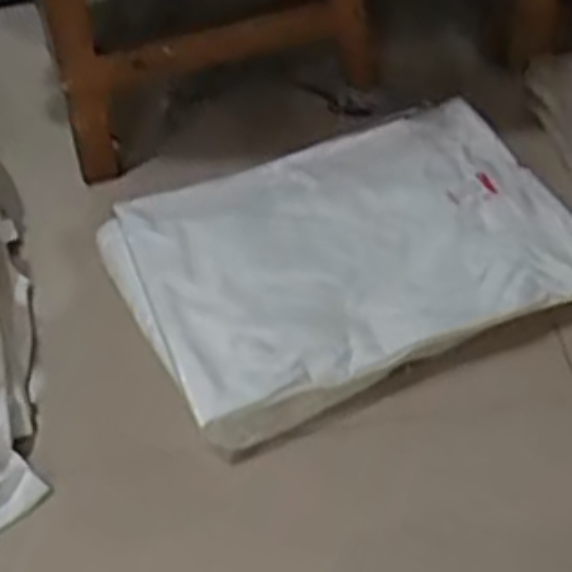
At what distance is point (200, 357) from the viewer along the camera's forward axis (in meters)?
0.77

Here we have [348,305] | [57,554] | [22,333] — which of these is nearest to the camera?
[57,554]

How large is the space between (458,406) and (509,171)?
0.24m

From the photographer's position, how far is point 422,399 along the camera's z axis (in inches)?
30.03

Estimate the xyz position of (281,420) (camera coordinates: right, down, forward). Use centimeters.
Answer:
(-0.3, 10.1, 76.5)

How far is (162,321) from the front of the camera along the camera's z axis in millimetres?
812

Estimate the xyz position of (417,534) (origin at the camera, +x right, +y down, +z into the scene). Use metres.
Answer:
(0.089, 0.168, 0.687)

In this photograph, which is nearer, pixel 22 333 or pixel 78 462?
pixel 78 462

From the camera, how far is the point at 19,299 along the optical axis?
2.978 ft

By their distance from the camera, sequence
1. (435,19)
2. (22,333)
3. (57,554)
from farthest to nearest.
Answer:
(435,19) > (22,333) > (57,554)

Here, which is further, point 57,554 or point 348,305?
point 348,305

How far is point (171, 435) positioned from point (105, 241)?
0.22 metres

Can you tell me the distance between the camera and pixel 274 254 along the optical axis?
836 millimetres

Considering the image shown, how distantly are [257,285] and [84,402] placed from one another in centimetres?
16.7

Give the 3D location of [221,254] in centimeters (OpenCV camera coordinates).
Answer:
(-5.3, -2.6, 84.8)

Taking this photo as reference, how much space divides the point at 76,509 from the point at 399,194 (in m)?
0.36

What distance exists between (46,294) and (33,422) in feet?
0.50

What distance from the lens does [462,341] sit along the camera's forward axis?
0.78 m

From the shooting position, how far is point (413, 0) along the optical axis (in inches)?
50.60

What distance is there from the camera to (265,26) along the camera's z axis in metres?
1.03

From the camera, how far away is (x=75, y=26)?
36.76 inches

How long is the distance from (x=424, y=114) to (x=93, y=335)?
377 millimetres

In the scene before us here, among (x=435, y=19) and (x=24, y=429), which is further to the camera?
(x=435, y=19)
